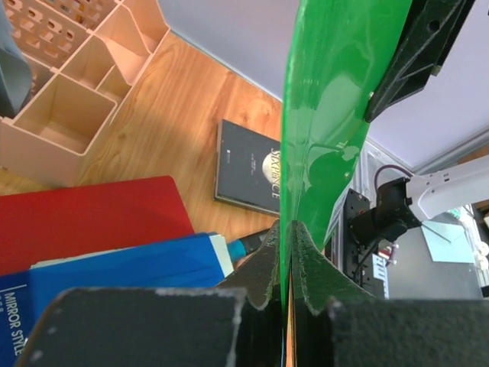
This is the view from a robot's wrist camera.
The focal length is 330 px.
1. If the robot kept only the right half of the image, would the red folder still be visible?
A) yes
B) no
B
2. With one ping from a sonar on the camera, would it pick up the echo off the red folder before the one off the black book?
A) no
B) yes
B
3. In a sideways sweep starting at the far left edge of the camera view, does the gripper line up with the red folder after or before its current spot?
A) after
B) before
B
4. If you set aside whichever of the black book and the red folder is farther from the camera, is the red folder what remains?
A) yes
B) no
A
